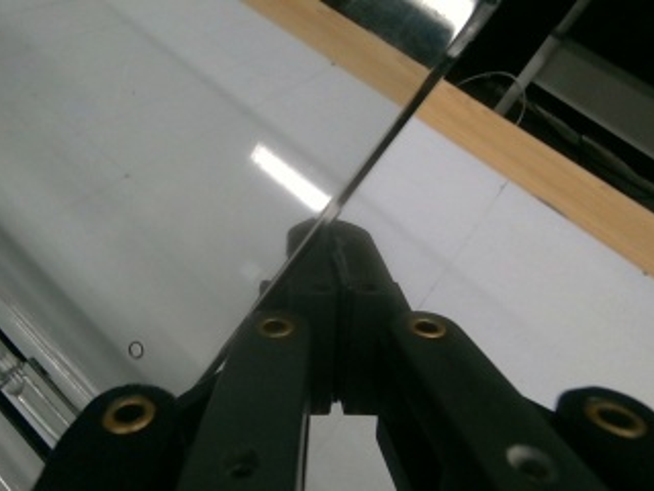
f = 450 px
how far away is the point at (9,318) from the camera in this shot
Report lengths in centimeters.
roughly 12.6 cm
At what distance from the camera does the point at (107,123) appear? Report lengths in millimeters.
roughly 185 mm
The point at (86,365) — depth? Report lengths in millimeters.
roughly 126 mm
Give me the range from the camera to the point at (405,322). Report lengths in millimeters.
roughly 75 mm
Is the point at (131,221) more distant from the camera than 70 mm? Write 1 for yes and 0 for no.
1
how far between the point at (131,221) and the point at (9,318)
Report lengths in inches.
roughly 2.0 in
